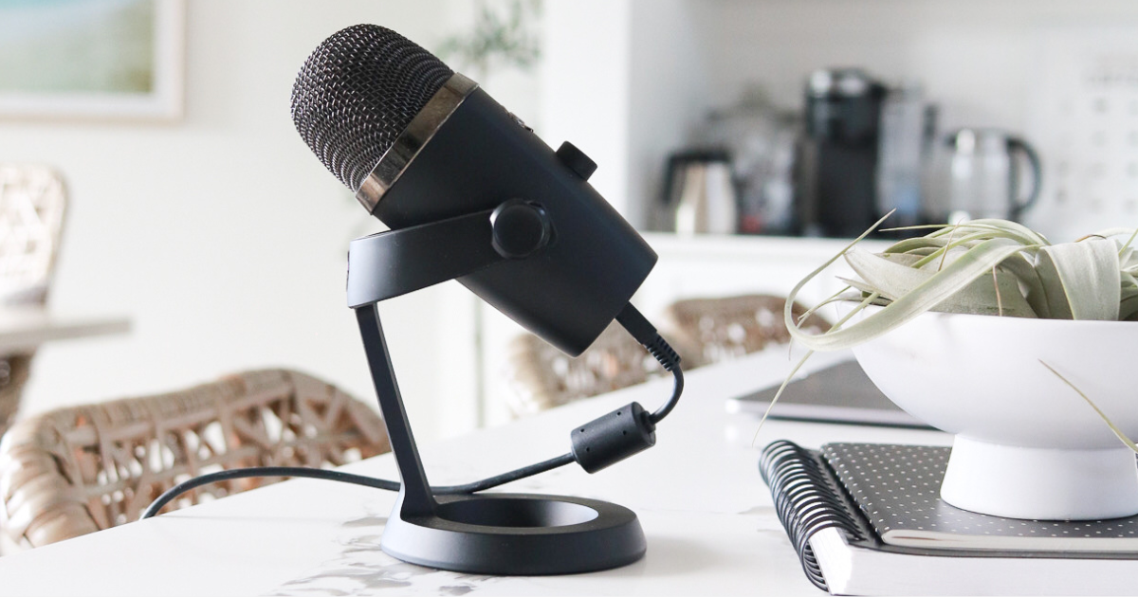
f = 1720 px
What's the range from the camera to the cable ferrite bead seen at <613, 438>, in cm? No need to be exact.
Looks like 66 cm.
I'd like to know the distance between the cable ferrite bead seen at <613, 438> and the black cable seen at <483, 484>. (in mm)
~60 mm
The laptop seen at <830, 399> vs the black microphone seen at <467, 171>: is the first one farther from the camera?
Yes.
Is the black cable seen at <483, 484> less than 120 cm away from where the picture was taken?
Yes.
